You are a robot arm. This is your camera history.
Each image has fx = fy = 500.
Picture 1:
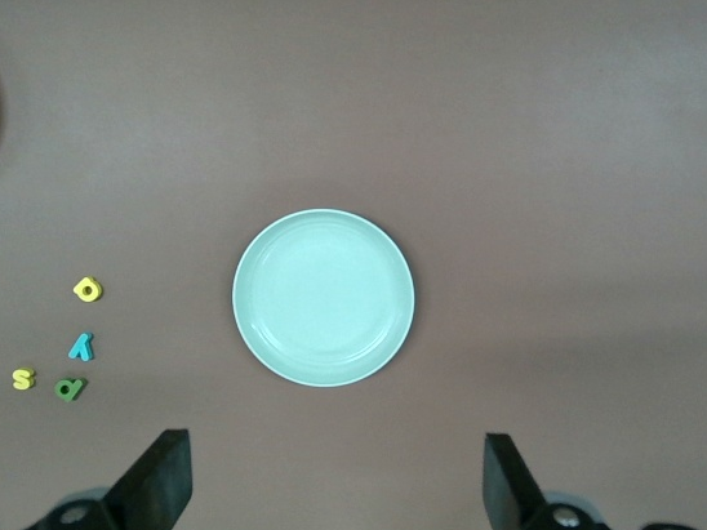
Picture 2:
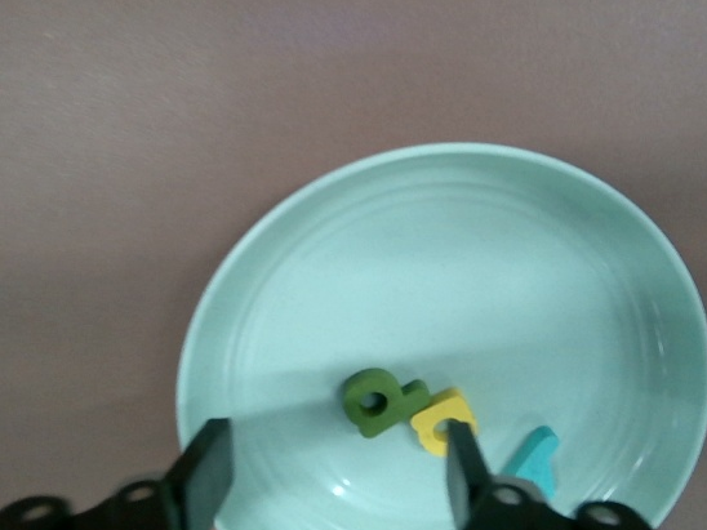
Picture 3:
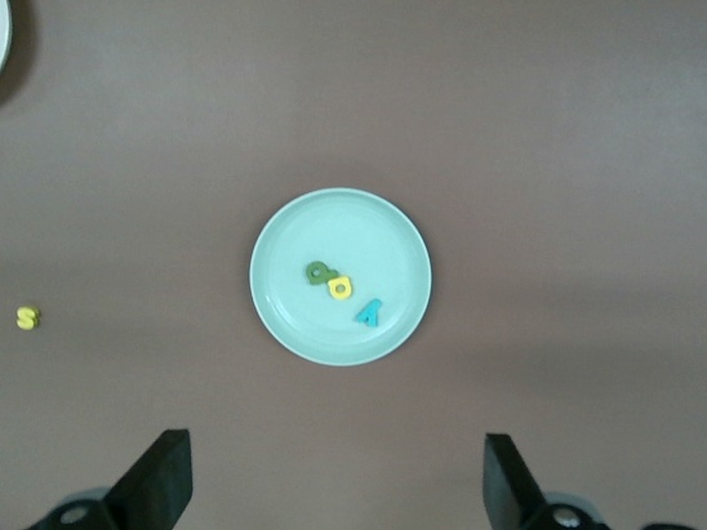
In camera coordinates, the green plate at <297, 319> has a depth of 57.8 centimeters.
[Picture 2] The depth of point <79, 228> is 19.4 centimeters.
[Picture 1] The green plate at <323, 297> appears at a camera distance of 56.9 centimeters.
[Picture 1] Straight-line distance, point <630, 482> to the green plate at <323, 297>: 43.6 centimeters.
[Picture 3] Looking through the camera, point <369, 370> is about 59.3 centimeters away.
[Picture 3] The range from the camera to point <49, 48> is 53.7 centimeters.
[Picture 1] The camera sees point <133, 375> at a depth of 59.8 centimeters.
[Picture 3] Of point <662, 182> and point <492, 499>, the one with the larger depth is point <662, 182>.
